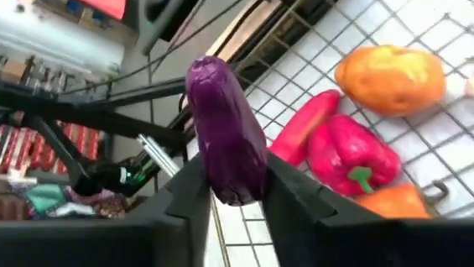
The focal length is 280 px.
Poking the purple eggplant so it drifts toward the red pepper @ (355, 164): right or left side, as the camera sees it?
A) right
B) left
B
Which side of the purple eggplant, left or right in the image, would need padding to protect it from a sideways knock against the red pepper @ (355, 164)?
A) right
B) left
A
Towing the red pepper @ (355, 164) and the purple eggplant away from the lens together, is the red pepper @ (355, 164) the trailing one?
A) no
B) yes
A
